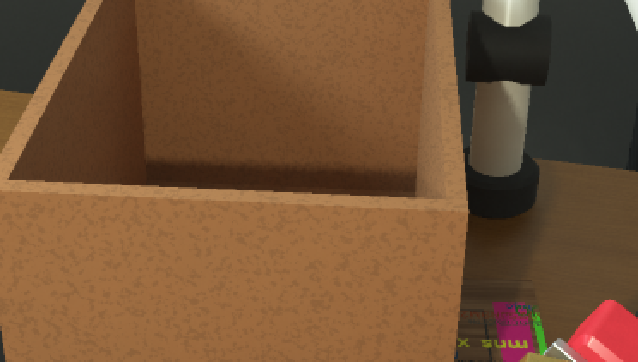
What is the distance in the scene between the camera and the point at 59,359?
2.327 ft

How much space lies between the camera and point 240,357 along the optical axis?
2.300 feet

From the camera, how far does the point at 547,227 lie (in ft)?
3.395

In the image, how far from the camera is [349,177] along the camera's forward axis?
3.493 feet

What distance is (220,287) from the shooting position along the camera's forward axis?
0.676 m

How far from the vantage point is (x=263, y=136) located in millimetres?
1048

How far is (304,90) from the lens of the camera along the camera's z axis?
1023mm

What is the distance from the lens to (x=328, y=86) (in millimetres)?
1020
